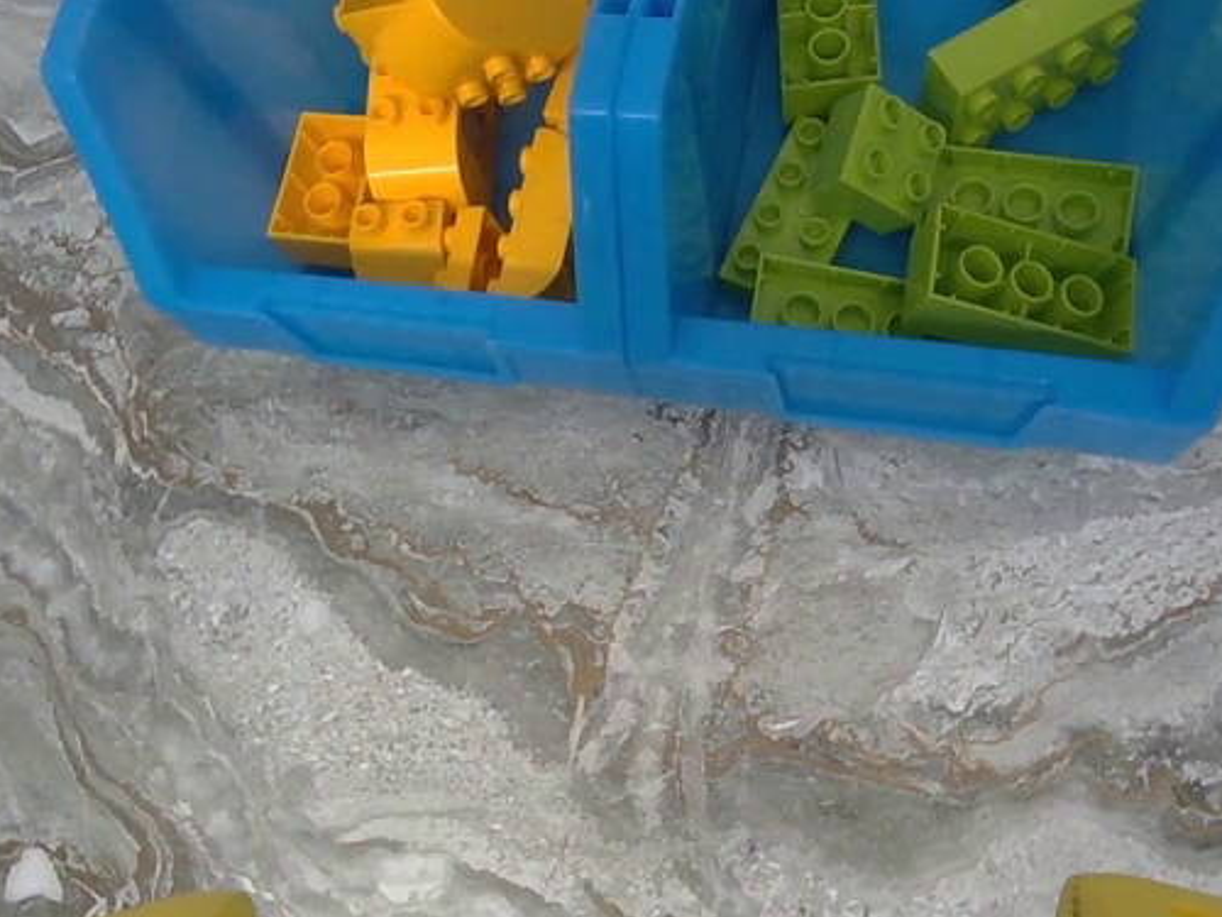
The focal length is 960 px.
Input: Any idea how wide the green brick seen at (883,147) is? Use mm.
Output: 36 mm.
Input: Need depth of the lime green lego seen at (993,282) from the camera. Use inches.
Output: 10.6 in.
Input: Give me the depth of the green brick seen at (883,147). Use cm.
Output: 28.6 cm.
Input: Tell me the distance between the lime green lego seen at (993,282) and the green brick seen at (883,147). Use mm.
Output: 55 mm.
